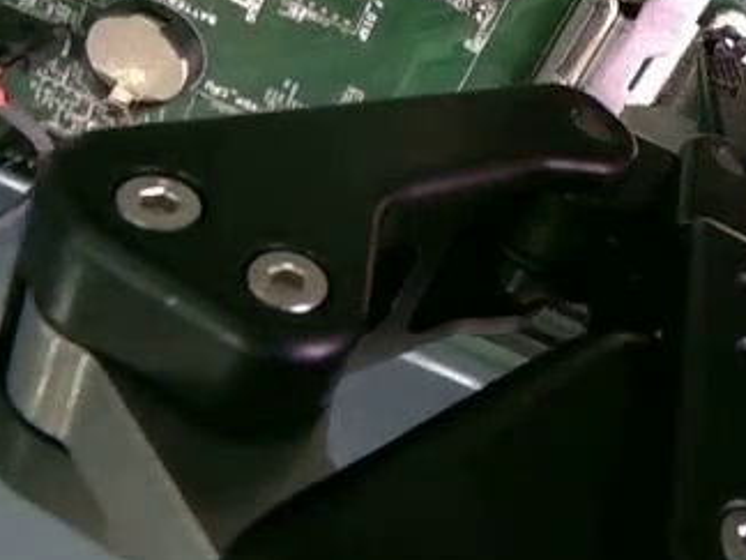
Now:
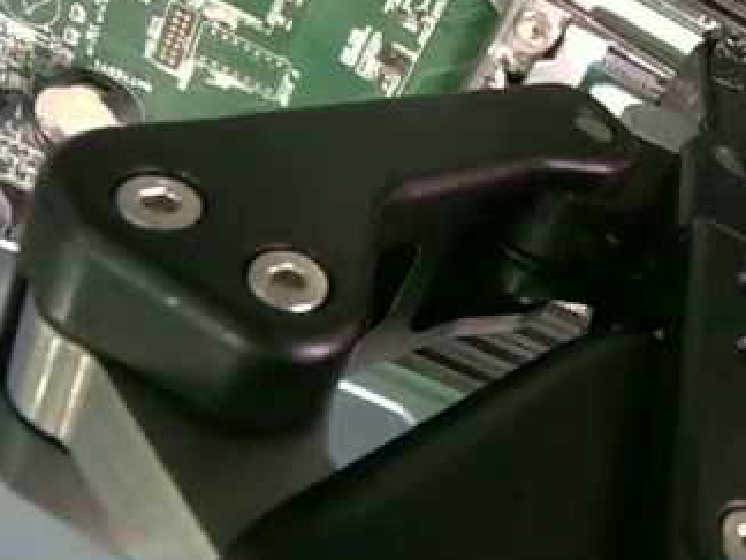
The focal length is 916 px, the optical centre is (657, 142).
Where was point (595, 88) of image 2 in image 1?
[720, 18]
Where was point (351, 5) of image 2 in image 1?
out of view
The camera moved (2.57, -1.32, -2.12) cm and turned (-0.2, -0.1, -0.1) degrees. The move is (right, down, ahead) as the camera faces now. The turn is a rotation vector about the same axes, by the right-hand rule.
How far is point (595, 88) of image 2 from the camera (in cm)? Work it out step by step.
Match in image 1: (720, 18)
Lens distortion: small
Corrected for the turn = (720, 18) rotated by (0.2, 0.1, 0.1) degrees = (722, 15)
Disparity in x = 722 − 595 = 127 px
Pixels from centre = 722 − 657 = 65 px
Depth = (focal length × move right − pixels from centre × move ahead) ÷ disparity = (916 × 2.57 − 65 × (-2.12)) ÷ 127 = (2354.12 − (-137.8)) ÷ 127 = 2491.92 ÷ 127 = 19.6 cm
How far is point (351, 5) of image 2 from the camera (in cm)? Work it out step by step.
Match in image 1: out of view, so can't triangulate
Estimated depth ≈ 19.5 cm
